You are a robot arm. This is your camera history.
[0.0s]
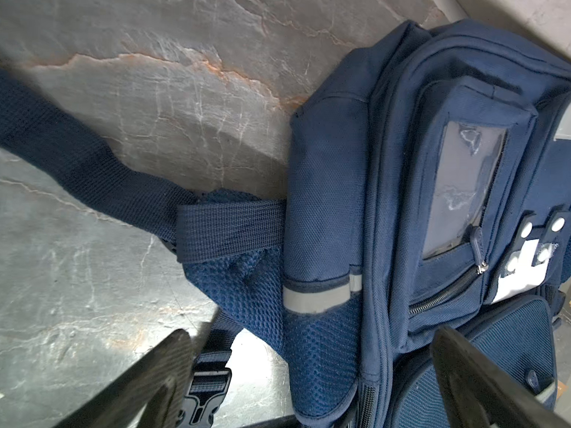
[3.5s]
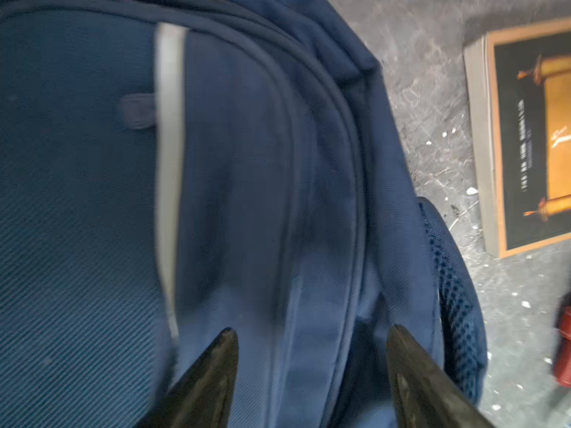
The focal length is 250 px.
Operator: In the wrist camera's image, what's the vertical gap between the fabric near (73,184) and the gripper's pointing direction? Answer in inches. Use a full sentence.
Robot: The gripper's vertical error to the fabric near (73,184), expressed in its own frame, is 1.9 inches up.
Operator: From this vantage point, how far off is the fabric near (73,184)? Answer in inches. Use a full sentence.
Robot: As far as I can tell, the fabric near (73,184) is 4.1 inches from the camera.
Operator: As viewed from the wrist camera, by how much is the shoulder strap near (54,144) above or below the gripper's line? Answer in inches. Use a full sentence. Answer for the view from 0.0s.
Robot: Aligning the fingers with the shoulder strap near (54,144), as seen in the wrist camera, takes a vertical move of 2.5 inches up.
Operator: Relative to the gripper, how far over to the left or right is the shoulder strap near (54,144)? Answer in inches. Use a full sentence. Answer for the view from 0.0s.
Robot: The side-to-side move that centers the gripper on the shoulder strap near (54,144) is 4.1 inches to the left.
